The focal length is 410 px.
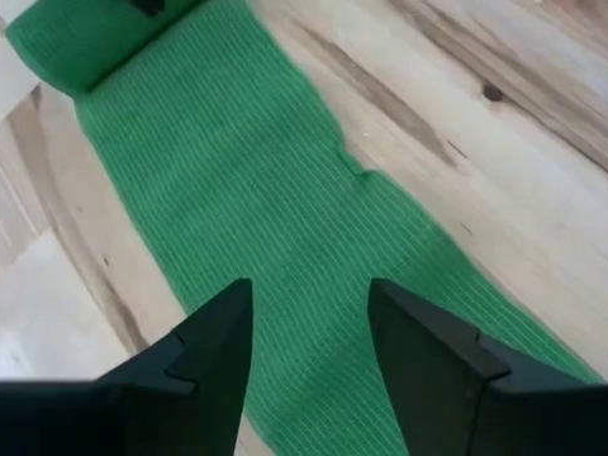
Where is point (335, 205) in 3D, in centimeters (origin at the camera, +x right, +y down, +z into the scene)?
(1.2, -0.9, 16.7)

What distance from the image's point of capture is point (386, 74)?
173mm

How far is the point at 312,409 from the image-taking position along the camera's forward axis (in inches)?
6.04

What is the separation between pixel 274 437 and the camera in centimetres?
15.4

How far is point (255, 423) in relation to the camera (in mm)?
156

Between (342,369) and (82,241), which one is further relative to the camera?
(82,241)

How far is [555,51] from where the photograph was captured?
0.161 meters

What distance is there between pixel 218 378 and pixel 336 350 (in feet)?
0.333

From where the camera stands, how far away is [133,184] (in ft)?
0.618

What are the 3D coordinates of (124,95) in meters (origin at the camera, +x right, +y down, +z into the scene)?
(-0.090, -0.066, 0.199)

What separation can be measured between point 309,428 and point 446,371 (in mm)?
100

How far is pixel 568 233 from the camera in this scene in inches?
5.83

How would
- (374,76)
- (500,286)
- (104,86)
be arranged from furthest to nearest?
(104,86) > (374,76) > (500,286)

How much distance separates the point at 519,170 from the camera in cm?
15.5

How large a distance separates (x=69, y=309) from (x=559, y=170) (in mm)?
211

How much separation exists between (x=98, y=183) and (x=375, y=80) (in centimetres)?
13.7

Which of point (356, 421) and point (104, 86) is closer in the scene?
point (356, 421)
